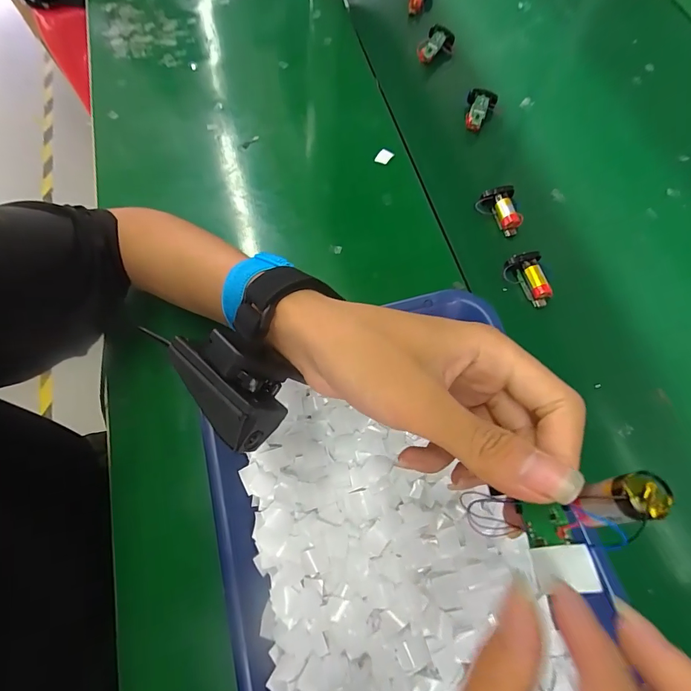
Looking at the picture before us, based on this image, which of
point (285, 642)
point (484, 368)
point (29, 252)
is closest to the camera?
point (484, 368)

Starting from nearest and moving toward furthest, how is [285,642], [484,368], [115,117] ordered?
[484,368]
[285,642]
[115,117]

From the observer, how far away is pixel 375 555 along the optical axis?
288 millimetres

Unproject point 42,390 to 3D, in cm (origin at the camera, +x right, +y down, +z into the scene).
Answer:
(-24.3, 3.6, 32.3)

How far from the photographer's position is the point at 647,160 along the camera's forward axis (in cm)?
43.4

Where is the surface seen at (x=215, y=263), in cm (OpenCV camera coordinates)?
(-8.6, -5.5, 26.7)

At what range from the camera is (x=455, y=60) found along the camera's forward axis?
20.32 inches

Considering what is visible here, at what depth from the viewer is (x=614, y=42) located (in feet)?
1.66

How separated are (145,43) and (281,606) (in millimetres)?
661

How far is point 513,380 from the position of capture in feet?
0.57

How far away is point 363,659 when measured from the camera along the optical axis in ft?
0.88

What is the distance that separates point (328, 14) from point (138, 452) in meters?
0.61

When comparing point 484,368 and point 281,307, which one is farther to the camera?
point 281,307

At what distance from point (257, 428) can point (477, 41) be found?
1.909 feet

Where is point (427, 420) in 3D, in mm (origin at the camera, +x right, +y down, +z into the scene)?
(32, 29, 154)

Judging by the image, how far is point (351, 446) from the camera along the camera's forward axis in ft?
1.05

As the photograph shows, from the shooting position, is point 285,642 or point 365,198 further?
point 365,198

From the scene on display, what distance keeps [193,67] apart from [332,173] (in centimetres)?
23.7

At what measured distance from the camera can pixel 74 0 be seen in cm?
95.7

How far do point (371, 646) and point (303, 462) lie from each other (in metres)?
0.13

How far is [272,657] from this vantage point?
25.9 centimetres

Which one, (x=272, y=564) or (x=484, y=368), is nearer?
(x=484, y=368)

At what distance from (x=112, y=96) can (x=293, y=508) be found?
51.6cm
